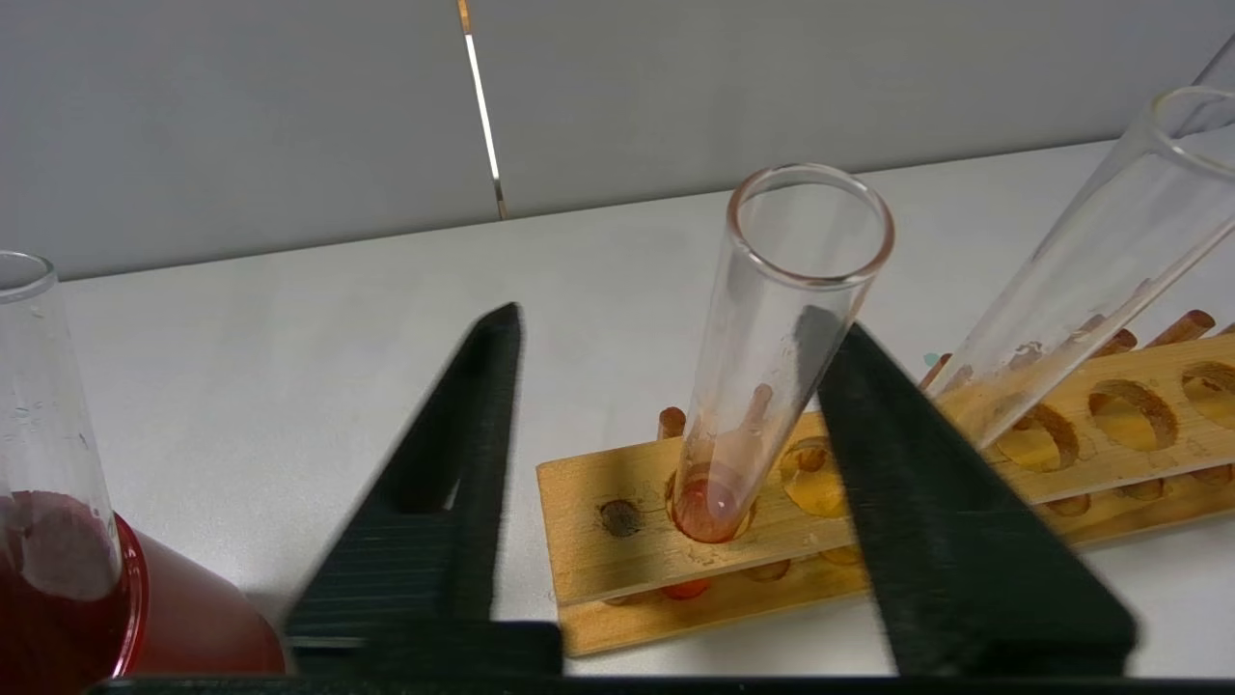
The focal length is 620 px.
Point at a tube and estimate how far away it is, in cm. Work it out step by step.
Location: (1146, 218)
Opposite edges: (1051, 227), (1148, 303)
Span in pixels = sqrt((1148 - 1051)**2 + (303 - 227)**2) = 123 px
Actual span ~ 1.8 cm
Depth = focal length * actual span / span in pixels = 620 * 1.8 / 123 = 9.1 cm
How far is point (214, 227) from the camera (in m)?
0.313
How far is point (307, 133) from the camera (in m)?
0.281
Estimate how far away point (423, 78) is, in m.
0.270
